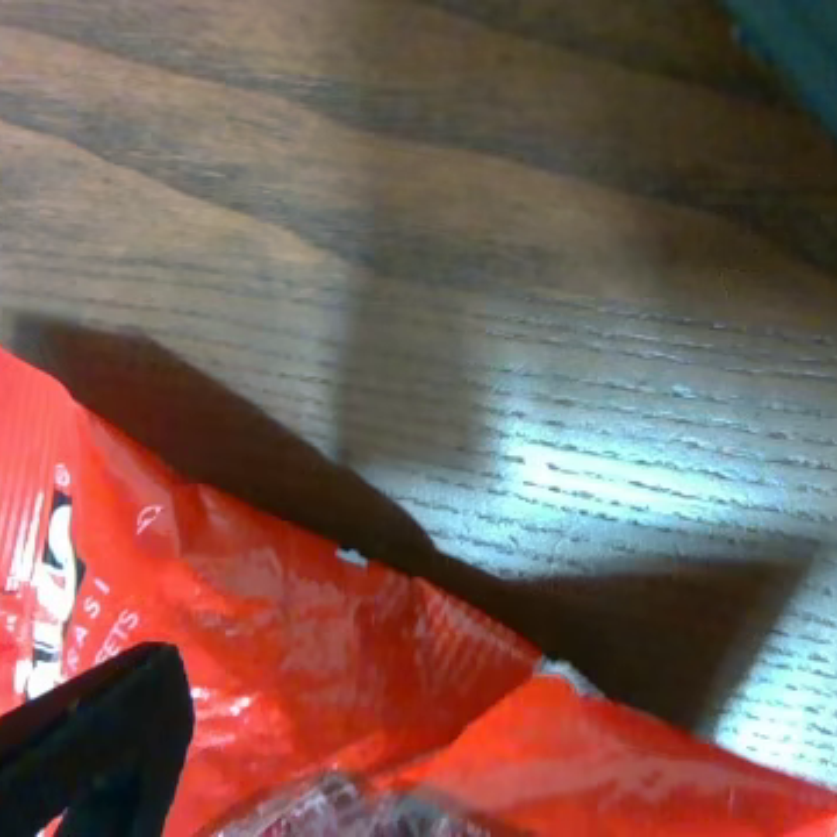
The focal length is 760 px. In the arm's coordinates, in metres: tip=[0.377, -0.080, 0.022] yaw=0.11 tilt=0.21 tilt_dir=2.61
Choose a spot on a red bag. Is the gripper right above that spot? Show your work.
Red bag: at (380, 707)
Going straight down, the gripper lands at: (554, 561)
Error right in the image ≈ -0.023 m
Error up in the image ≈ -0.016 m
Image right, in the arm's axes = (cos(yaw), sin(yaw)) = (cos(0.11), sin(0.11)) = (0.994, 0.110)
Image up, in the arm's axes = (-sin(yaw), cos(yaw)) = (-0.110, 0.994)
Move = error right · image right + error up · image up = -0.023 · (0.994, 0.110) + (-0.016) · (-0.110, 0.994) = (-0.021, -0.018) m
Goal = tip + move = (0.377, -0.080) + (-0.021, -0.018) = (0.356, -0.098) m
Distance to move = √((-0.021)² + (-0.018)²) = 0.028 m
Lined up (within 0.02 m)? 0.028 ≥ 0.02, so no
